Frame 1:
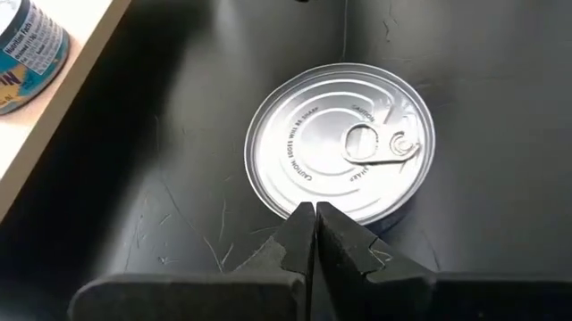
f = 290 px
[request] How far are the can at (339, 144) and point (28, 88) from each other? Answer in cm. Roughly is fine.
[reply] About 20cm
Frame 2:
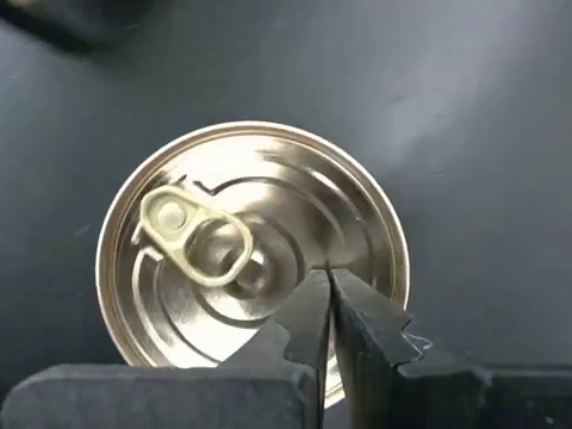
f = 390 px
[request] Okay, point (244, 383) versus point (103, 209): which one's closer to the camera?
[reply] Point (244, 383)
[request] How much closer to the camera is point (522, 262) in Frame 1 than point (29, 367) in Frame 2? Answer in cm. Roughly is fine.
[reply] 8cm
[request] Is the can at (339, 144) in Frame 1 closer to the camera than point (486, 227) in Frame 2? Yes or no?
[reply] Yes
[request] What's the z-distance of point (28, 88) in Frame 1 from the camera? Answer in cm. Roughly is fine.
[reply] About 19cm
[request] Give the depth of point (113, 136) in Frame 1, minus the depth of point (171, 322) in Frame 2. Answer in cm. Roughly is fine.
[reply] 5cm
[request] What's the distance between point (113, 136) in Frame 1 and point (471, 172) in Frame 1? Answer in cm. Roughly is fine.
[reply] About 24cm
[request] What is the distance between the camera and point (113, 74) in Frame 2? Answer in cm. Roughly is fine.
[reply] About 18cm
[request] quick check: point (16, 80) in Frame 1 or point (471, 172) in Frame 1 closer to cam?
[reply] Point (471, 172) in Frame 1
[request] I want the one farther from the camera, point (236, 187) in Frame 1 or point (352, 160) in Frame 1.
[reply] Point (236, 187) in Frame 1
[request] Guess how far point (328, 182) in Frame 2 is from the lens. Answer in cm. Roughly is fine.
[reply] About 17cm
